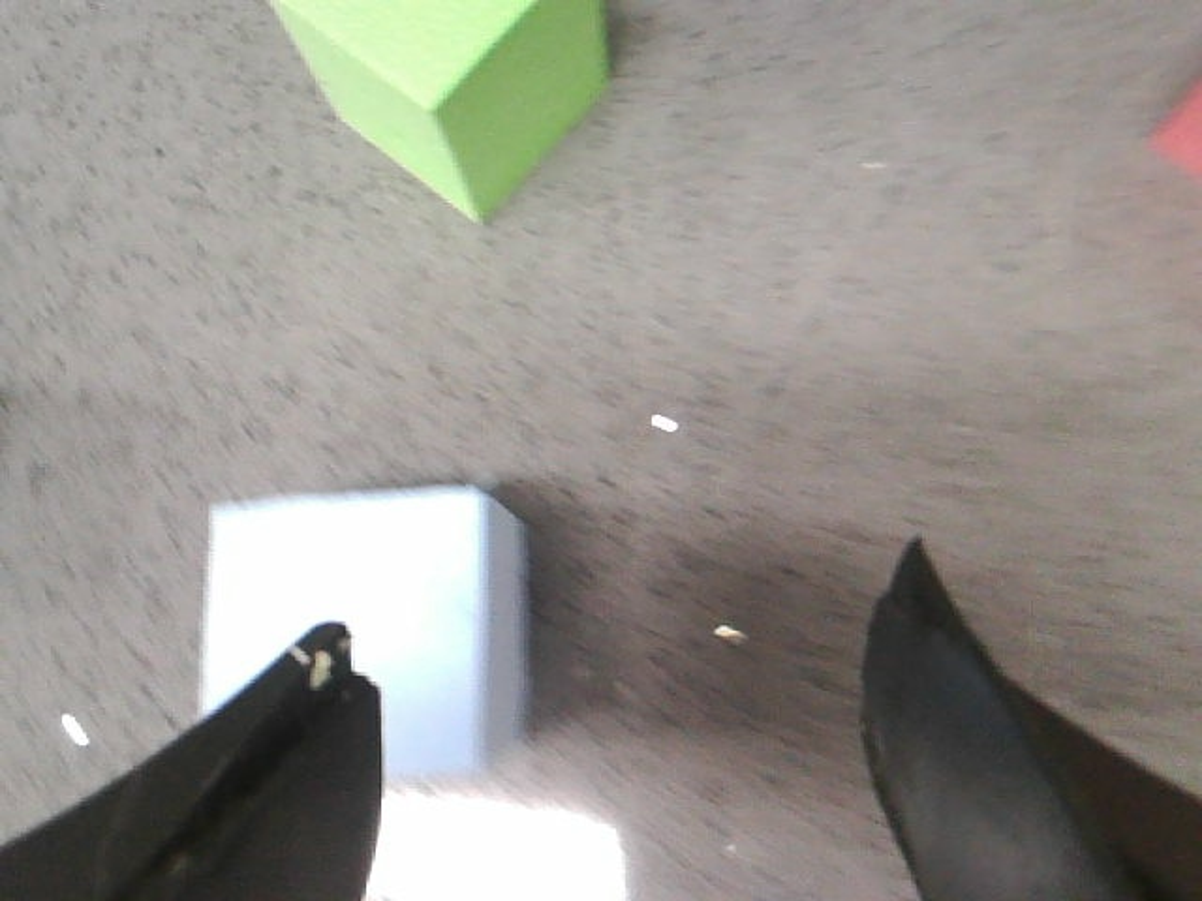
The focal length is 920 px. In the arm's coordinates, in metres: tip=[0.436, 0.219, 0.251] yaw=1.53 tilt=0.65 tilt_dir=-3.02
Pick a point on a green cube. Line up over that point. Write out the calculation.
Green cube: at (464, 89)
Where the gripper would land: (681, 689)
Gap right in the picture ≈ -0.042 m
Gap up in the picture ≈ 0.141 m
Picture right, in the arm's axes = (cos(yaw), sin(yaw)) = (cos(1.53), sin(1.53)) = (0.041, 0.999)
Picture up, in the arm's axes = (-sin(yaw), cos(yaw)) = (-0.999, 0.041)
Move = gap right · picture right + gap up · picture up = -0.042 · (0.041, 0.999) + 0.141 · (-0.999, 0.041) = (-0.143, -0.036) m
New position = tip + move = (0.436, 0.219) + (-0.143, -0.036) = (0.293, 0.183) m
Length of the move = √((-0.143)² + (-0.036)²) = 0.147 m
Already lined up (within 0.02 m)? 0.147 ≥ 0.02, so no
